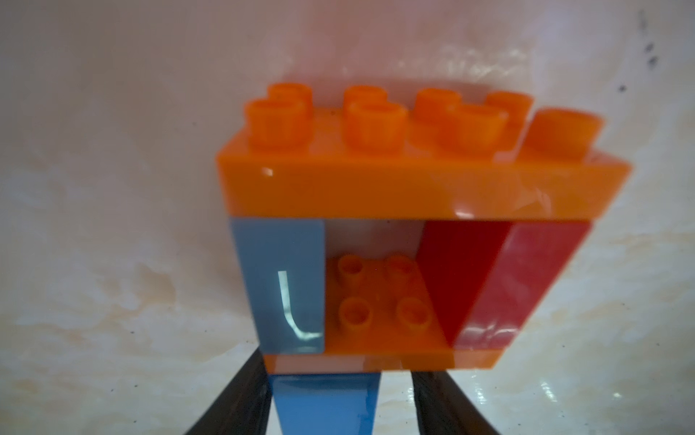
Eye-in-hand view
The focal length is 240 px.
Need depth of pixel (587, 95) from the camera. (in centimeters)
roughly 6.3 cm
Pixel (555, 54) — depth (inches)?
roughly 2.3 in
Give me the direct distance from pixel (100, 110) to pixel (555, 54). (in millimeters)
roughly 112 mm
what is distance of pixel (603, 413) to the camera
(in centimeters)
roughly 17.4 cm
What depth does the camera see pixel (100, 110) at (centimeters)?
roughly 6.1 cm
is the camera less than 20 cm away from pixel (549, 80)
yes
